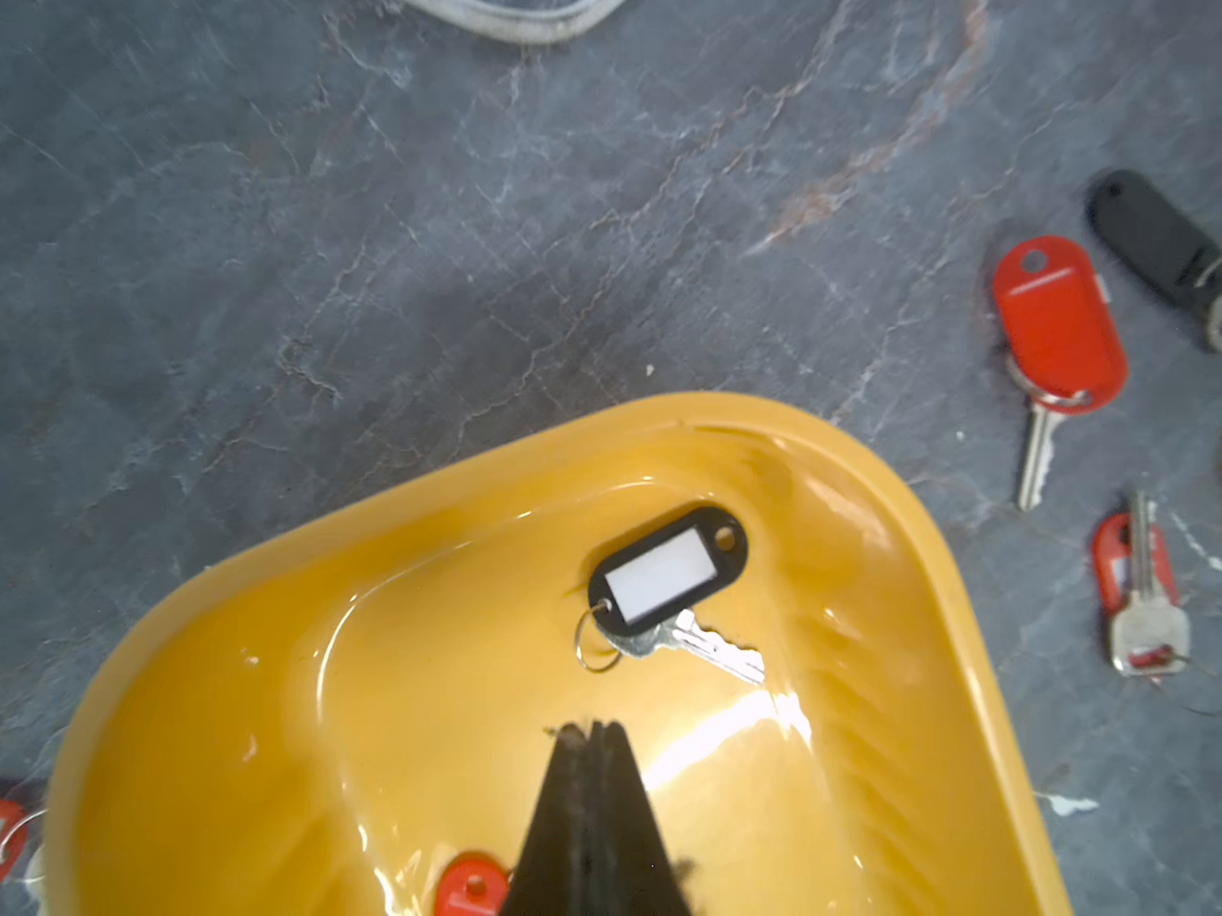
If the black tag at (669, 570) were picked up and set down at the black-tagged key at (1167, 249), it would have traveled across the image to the right.
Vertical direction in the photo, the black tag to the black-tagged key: up.
